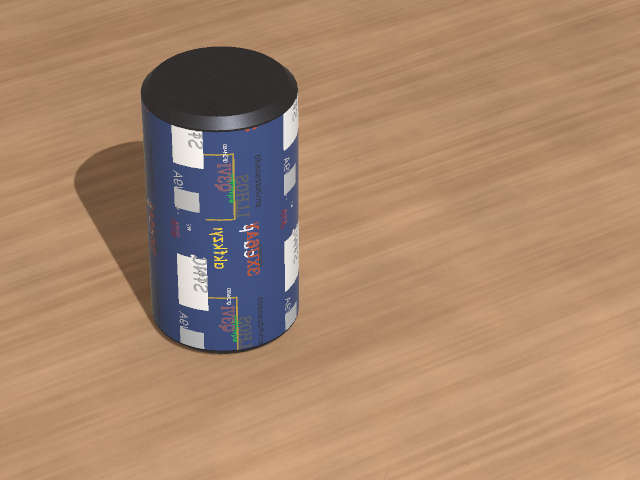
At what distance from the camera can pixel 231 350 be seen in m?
0.975

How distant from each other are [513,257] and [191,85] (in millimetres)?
195

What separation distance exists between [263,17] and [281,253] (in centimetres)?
30.0

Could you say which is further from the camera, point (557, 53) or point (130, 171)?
point (557, 53)

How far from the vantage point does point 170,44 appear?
1207 millimetres

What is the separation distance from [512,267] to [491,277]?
0.013 meters

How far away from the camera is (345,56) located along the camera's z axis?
3.926ft

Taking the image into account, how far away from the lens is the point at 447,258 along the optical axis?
3.417 feet

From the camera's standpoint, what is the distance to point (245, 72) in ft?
3.088

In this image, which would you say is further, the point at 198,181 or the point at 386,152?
the point at 386,152

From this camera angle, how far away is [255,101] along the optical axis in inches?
36.29

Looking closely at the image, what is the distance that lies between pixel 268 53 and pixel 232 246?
0.903 ft

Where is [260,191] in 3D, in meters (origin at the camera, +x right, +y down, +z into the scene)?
(-0.025, -0.020, 0.934)

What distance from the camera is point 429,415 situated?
3.104 ft

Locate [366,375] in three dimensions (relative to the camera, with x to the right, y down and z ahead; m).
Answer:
(0.020, 0.059, 0.969)

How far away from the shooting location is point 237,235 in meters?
0.941

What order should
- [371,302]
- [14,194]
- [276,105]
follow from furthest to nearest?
[14,194]
[371,302]
[276,105]

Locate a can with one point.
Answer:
(222,198)
